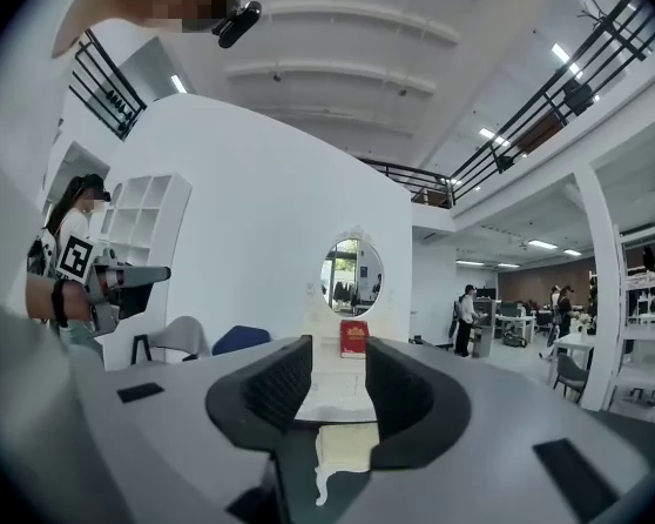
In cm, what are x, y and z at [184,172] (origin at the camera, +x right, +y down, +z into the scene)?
(-142.0, -85.8, 135.9)

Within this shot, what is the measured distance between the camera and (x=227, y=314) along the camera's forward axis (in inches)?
48.15

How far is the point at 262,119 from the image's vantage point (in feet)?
4.720

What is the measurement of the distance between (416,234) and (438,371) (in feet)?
14.236

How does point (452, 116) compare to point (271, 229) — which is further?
point (452, 116)

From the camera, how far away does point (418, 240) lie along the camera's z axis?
172.01 inches

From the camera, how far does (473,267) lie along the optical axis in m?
4.779

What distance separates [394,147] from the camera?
5102 mm

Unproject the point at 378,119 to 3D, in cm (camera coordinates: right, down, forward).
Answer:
(150.6, -428.0, 424.8)

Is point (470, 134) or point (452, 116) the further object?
point (470, 134)

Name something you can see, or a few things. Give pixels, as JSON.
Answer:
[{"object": "mirror", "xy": [355, 264]}]

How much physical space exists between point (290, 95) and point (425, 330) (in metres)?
7.333

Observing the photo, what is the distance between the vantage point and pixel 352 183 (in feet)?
4.512

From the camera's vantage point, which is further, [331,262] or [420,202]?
[420,202]

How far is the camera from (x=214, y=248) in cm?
128.0

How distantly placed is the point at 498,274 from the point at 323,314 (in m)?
6.963

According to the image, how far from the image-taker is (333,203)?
1.335m

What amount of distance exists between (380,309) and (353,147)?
19.854 feet
